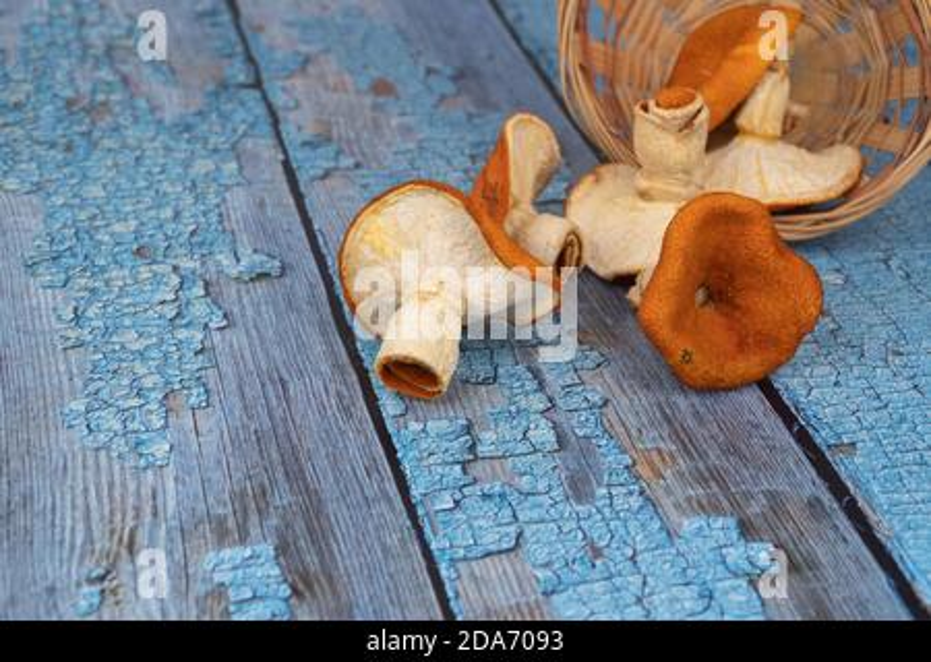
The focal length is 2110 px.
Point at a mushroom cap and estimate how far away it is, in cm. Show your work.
Location: (429, 241)
Edges: (344, 236), (557, 278)
Span in pixels = sqrt((557 - 344)^2 + (278 - 236)^2) = 217 px
Physical span: about 6.8 cm
Distance = focal length * physical span / span in pixels = 2110 * 6.8 / 217 = 66.1 cm
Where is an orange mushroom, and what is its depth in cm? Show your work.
Location: (727, 294)
Edges: (727, 193), (729, 387)
Span in pixels = sqrt((729 - 727)^2 + (387 - 193)^2) = 194 px
Physical span: about 6.0 cm
Distance = focal length * physical span / span in pixels = 2110 * 6.0 / 194 = 65.3 cm
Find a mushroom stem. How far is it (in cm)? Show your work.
Location: (671, 149)
Edges: (665, 201), (692, 92)
Span in pixels = sqrt((692 - 665)^2 + (201 - 92)^2) = 112 px
Physical span: about 3.7 cm
Distance = focal length * physical span / span in pixels = 2110 * 3.7 / 112 = 69.7 cm
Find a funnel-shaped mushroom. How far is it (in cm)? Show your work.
Location: (433, 282)
Edges: (340, 265), (557, 303)
Span in pixels = sqrt((557 - 340)^2 + (303 - 265)^2) = 220 px
Physical span: about 6.9 cm
Distance = focal length * physical span / span in pixels = 2110 * 6.9 / 220 = 66.2 cm
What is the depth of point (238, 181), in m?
0.768
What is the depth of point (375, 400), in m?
0.661
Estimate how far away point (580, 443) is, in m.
0.646
